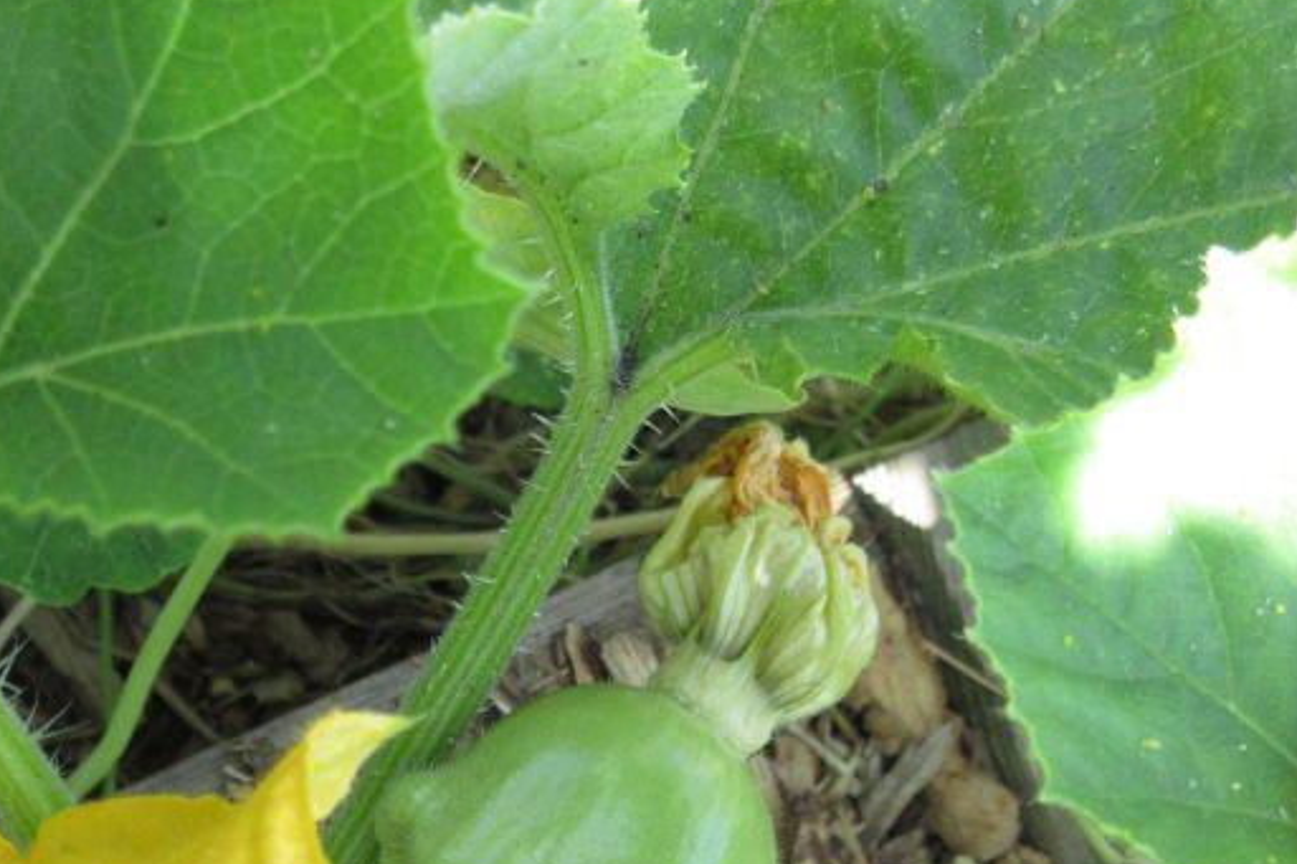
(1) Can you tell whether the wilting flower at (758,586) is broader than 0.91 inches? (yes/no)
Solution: yes
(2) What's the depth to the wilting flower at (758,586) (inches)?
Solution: 22.4 inches
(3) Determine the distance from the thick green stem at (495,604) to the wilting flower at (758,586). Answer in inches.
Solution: 1.6 inches
